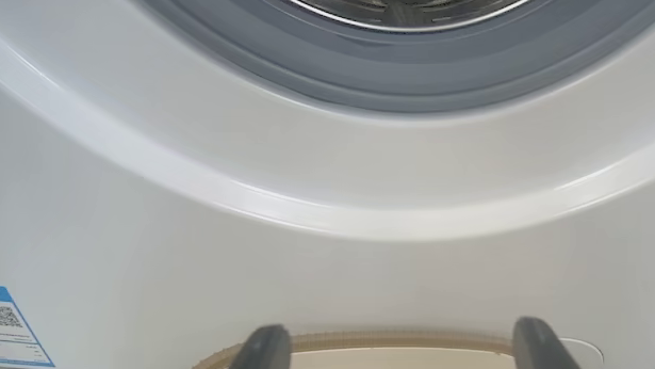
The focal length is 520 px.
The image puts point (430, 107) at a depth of 29.5 centimeters.
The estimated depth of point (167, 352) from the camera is 42.4 centimeters.
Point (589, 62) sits 27.0 centimeters from the camera.
